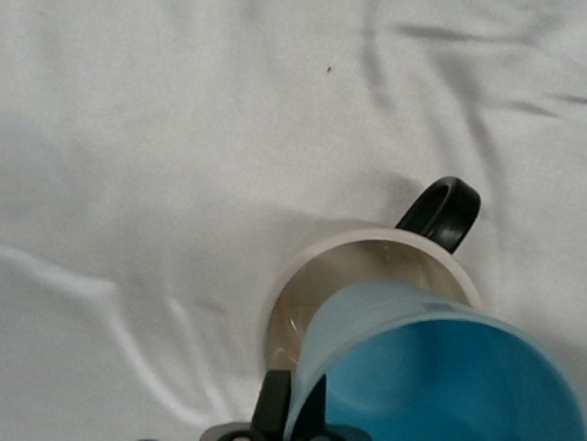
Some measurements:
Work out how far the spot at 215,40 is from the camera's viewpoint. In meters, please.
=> Around 0.289 m.
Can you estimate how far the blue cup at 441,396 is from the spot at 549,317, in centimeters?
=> Around 12.8 cm.
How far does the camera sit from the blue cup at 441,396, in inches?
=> Around 8.1 in.
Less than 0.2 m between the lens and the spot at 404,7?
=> Nope.
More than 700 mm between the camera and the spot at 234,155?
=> Nope.
